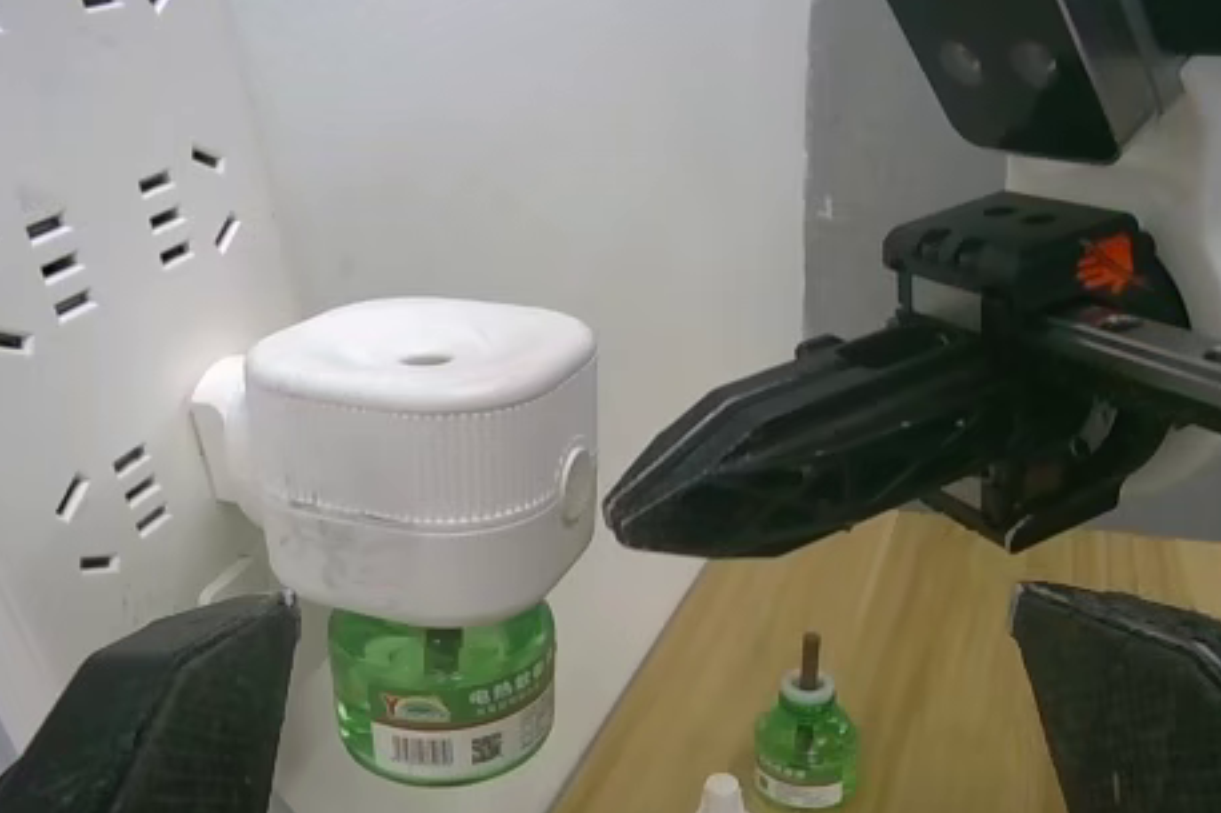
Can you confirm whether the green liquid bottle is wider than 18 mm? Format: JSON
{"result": true}

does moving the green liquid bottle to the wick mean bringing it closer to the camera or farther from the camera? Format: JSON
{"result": "farther"}

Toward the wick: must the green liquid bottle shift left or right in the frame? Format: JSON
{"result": "right"}

